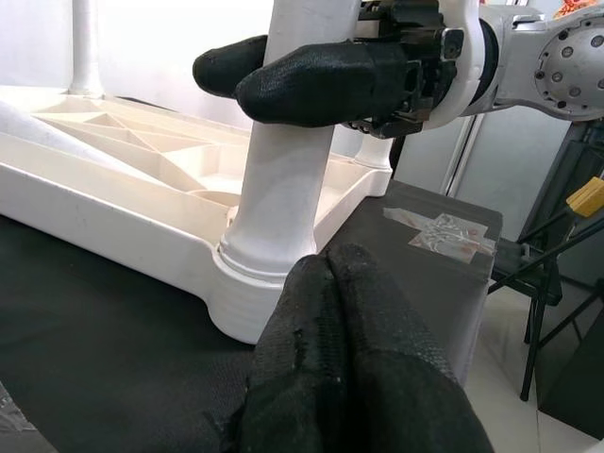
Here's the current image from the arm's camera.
Checking the spot at pixel (144, 434) against the spot at pixel (169, 259), the farther from the camera turns out to be the spot at pixel (169, 259).
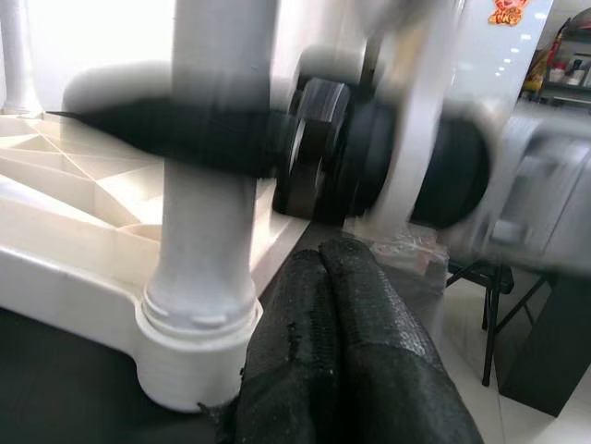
Checking the spot at pixel (247, 203) against the spot at pixel (310, 320), the farther from the camera turns out to be the spot at pixel (247, 203).
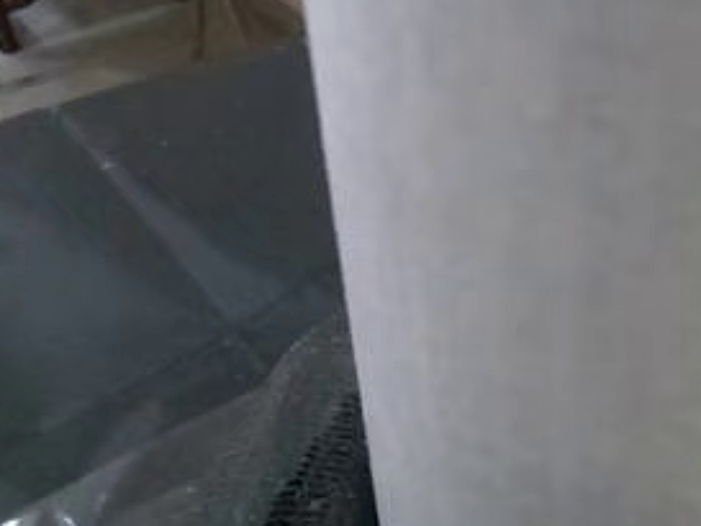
Checking the spot at pixel (163, 116) against the spot at pixel (273, 442), the farther from the camera turns out to be the spot at pixel (163, 116).
